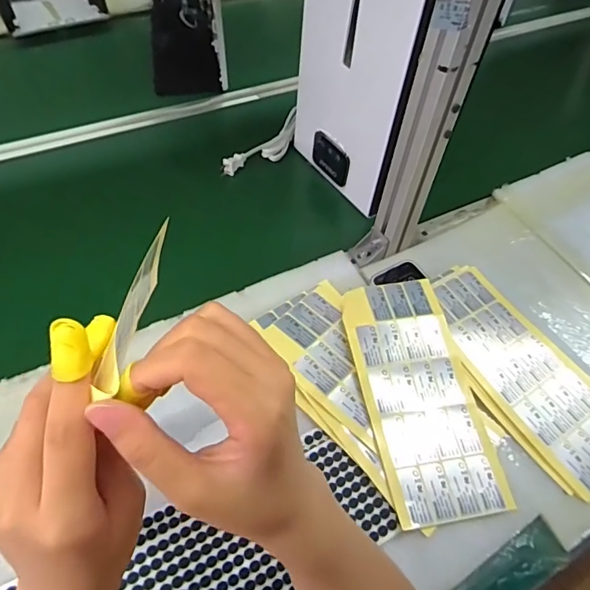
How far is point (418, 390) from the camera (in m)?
0.51
